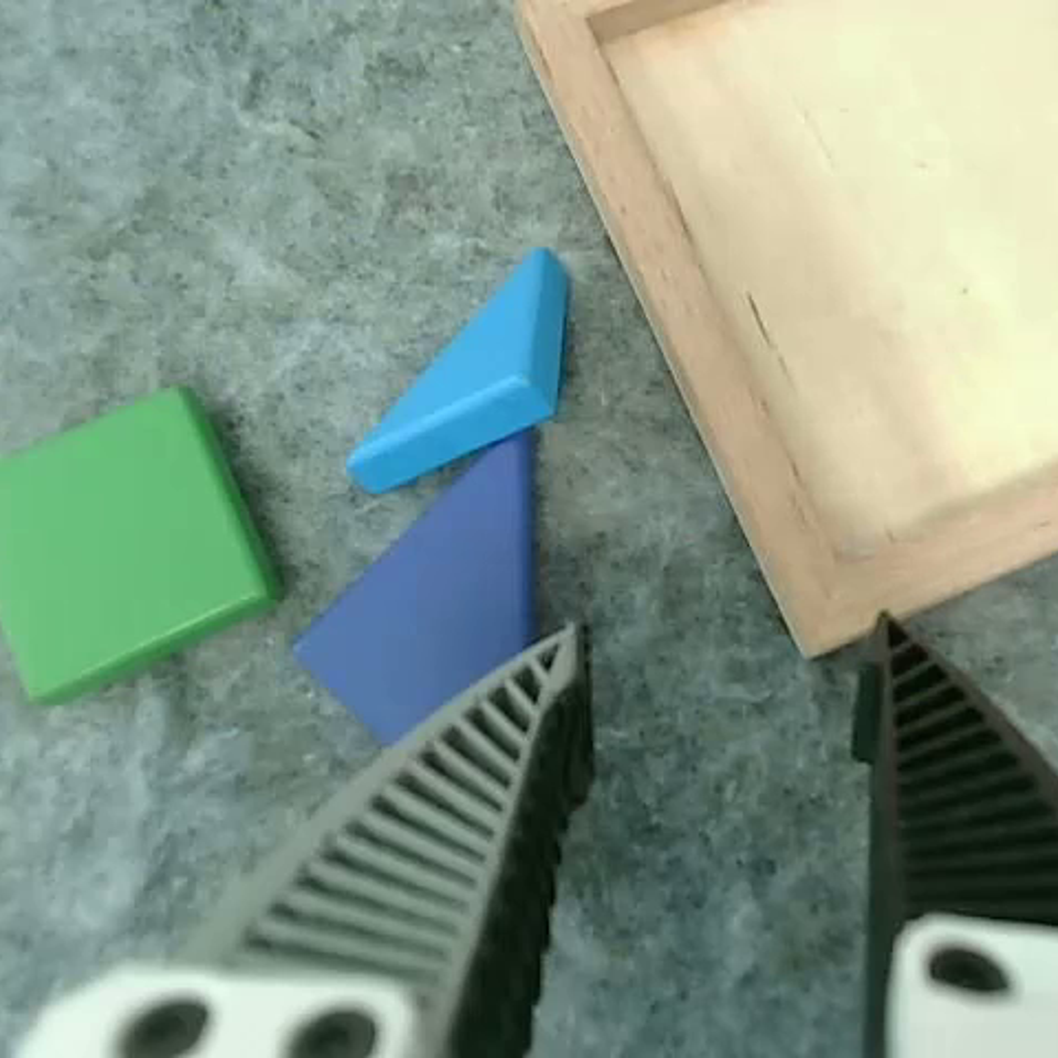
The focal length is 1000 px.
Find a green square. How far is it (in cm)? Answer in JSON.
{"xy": [128, 549], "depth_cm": 14.4}
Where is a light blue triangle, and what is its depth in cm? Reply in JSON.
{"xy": [490, 384], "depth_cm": 14.9}
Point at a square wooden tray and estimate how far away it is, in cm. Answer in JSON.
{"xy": [995, 276], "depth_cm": 17.9}
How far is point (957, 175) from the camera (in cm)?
18.2
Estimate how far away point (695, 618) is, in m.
0.159
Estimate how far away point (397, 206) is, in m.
0.169
